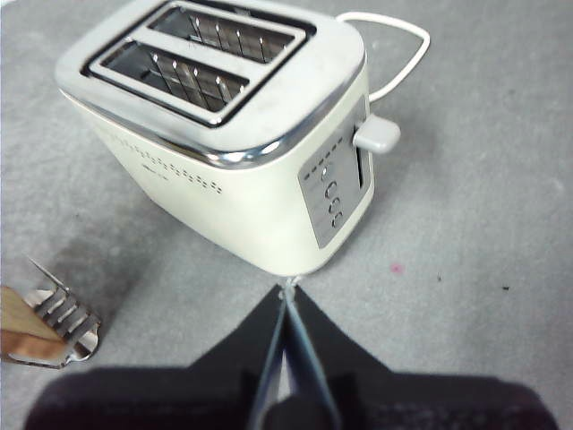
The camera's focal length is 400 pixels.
**Any idea how far the spot at pixel x=506, y=305 is from the spot at pixel x=476, y=326, in centimeters?**
3.2 centimetres

**How far away from the viewer does the spot at pixel x=224, y=69 sit, in centimeters?**
28.9 centimetres

**Distance from camera: which is greater, the spot at pixel x=67, y=193 or the spot at pixel x=62, y=357?**
the spot at pixel x=67, y=193

**Let me know the depth of the spot at pixel x=16, y=34. Answer in centimeters.**
83.0 centimetres

**ok so the spot at pixel x=506, y=305 and the spot at pixel x=305, y=55, which one is further away from the camera in this shot**
the spot at pixel x=506, y=305

